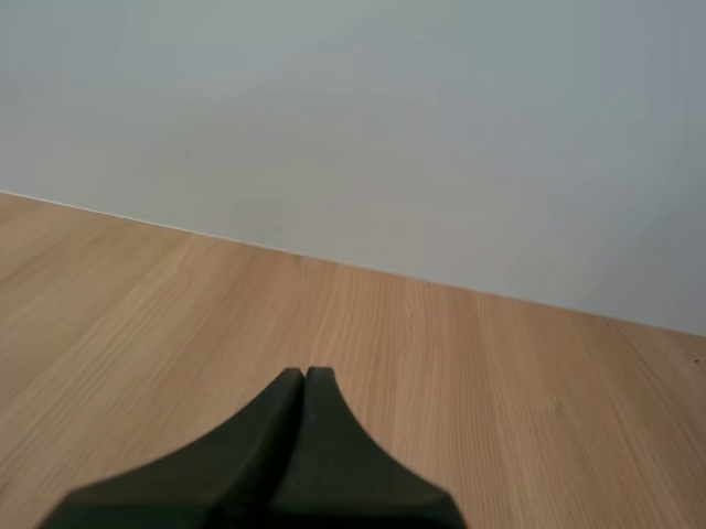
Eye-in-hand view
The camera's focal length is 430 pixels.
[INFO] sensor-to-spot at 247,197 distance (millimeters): 487
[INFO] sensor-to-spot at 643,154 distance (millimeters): 404
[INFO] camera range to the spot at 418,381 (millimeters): 369
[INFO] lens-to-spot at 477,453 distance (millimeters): 316
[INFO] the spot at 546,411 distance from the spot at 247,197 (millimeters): 372
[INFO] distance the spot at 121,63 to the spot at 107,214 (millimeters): 186
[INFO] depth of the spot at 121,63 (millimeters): 425
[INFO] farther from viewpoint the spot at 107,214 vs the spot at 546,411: spot at 107,214
